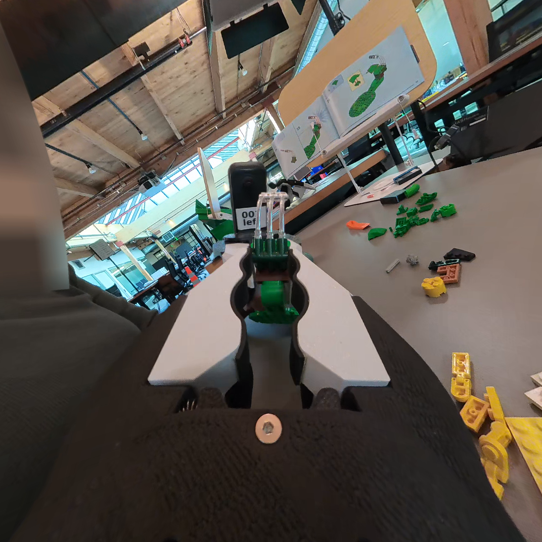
Prompt: By how much does the camera's distance to the surface at [27, 0] exceed its distance to the surface at [94, 300]?
Response: 1209 millimeters.

Prompt: Estimate the distance between the camera and the surface at [319, 354].
Response: 71 millimeters.

Prompt: How far is the surface at [438, 262] from me, looking through this camera?
Response: 225 millimeters.

